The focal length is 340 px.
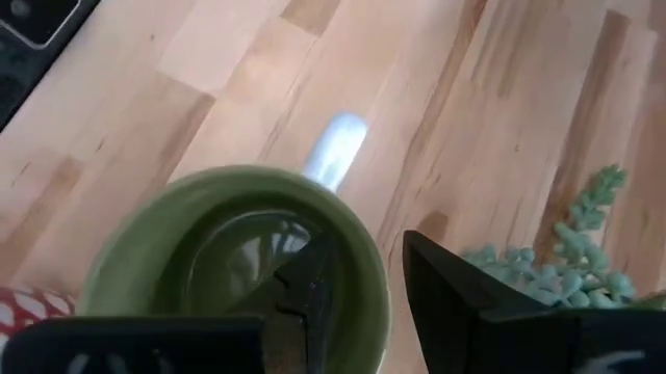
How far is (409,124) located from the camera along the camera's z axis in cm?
21.8

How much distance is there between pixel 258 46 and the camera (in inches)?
8.45

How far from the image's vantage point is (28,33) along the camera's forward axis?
17.8cm

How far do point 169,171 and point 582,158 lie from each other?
0.878ft

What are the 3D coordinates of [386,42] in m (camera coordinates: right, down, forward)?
(0.032, -0.099, 0.227)

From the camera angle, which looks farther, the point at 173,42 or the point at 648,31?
the point at 648,31

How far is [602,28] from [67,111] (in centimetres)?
36.9

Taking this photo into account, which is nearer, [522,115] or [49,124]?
[49,124]

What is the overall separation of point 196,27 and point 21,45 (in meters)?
0.090

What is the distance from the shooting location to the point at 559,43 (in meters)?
0.245

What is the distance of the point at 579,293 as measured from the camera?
0.146m

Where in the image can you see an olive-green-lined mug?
(225, 244)

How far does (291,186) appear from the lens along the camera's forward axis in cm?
12.0

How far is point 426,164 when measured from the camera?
21.4 cm

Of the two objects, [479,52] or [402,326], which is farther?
[479,52]

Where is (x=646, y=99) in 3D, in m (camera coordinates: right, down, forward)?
(0.227, -0.066, 0.246)

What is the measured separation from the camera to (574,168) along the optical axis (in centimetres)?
22.7

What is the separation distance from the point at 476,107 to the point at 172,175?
19.7 centimetres
